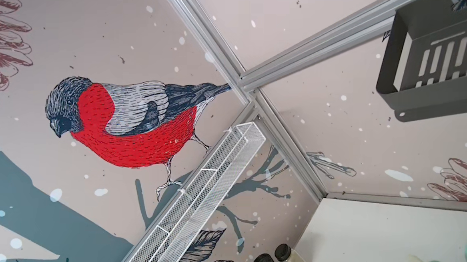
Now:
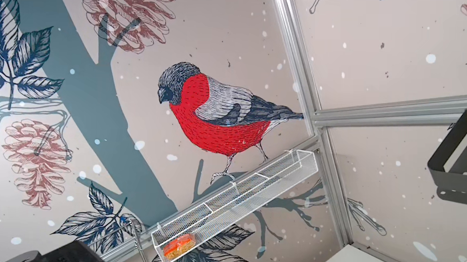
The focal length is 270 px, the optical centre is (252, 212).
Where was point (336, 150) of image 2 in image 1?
[277, 108]
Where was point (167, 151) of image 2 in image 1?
[92, 188]
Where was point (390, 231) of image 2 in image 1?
[359, 169]
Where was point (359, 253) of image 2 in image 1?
[337, 202]
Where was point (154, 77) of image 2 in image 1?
[38, 110]
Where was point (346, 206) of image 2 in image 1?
[308, 161]
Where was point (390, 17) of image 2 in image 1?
out of view
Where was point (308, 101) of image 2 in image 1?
[228, 67]
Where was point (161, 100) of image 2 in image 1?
[59, 133]
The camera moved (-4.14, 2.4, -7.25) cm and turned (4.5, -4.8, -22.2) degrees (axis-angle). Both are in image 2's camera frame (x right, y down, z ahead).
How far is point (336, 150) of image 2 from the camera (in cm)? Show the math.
In image 1: (277, 108)
Lens distortion: small, but non-square pixels can throw off triangulation
Depth: about 81.1 cm
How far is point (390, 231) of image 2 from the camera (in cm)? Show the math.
In image 1: (359, 169)
Lens distortion: small
Without the rotation = (359, 169) rotated by (-4.5, 4.8, 22.2) degrees = (390, 238)
Shift in y = 238 - 231 = 7 px, too small to triangulate
Depth: about 78.5 cm
